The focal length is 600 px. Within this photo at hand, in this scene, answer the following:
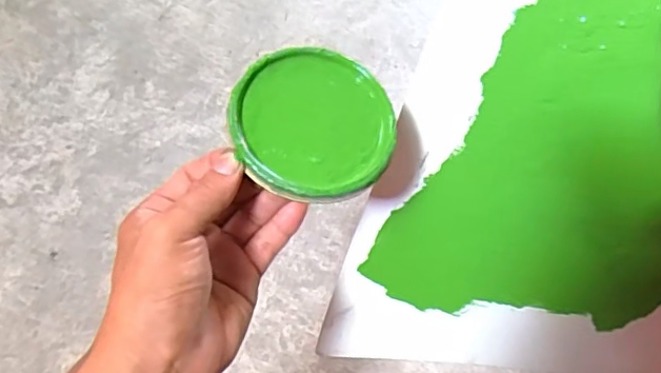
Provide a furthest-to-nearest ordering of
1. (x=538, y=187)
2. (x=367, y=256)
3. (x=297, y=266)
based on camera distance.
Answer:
1. (x=297, y=266)
2. (x=367, y=256)
3. (x=538, y=187)

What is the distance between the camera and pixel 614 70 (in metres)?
0.347

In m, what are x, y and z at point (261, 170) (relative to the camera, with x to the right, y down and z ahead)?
(-0.037, -0.009, 0.321)

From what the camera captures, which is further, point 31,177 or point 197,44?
point 197,44

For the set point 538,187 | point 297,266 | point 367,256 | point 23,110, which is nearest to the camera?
point 538,187

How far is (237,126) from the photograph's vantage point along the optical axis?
330 mm

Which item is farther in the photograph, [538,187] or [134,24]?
[134,24]

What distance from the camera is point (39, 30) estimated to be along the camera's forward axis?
797mm

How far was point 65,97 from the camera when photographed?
30.00 inches

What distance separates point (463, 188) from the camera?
0.405 m

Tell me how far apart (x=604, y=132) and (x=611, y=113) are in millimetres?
12

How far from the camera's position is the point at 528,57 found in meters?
0.361

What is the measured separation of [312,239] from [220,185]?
0.377 metres

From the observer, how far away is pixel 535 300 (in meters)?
0.420

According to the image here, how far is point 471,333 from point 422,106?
173 millimetres

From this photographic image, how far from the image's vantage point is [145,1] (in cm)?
81.5

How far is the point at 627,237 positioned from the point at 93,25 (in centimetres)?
70.8

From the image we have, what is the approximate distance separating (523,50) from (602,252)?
0.458ft

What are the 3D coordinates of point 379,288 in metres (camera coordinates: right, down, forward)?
(0.037, 0.077, 0.459)

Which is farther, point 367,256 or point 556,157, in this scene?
point 367,256

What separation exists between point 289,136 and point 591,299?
235 mm

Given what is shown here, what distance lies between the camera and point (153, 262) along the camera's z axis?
285 millimetres

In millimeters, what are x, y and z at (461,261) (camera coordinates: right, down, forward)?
(93, 53, 427)
